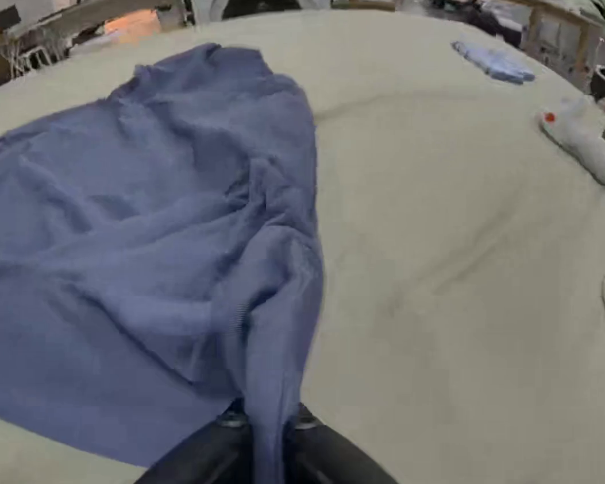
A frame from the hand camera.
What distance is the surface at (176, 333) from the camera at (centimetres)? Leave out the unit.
17.6
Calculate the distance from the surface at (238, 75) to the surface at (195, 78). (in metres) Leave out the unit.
0.050
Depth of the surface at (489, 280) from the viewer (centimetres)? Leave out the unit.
16.9
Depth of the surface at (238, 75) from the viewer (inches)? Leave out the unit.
13.4
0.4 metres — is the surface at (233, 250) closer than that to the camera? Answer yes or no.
Yes.
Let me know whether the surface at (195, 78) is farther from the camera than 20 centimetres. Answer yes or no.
Yes.
